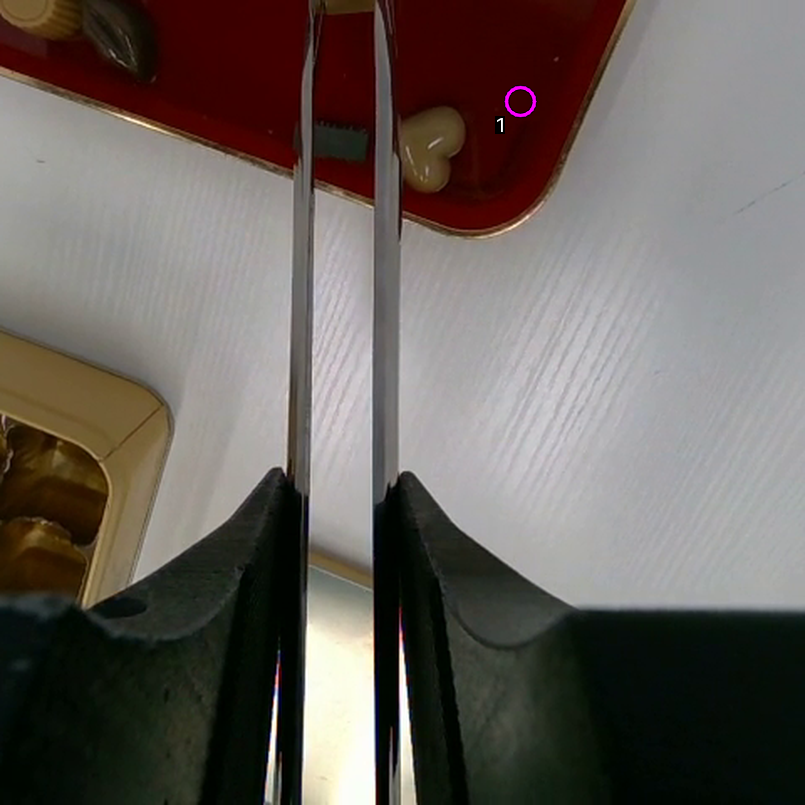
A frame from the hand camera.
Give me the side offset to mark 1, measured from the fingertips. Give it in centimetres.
right: 5.9 cm
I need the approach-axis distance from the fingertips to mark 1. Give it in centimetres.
roughly 14.1 cm
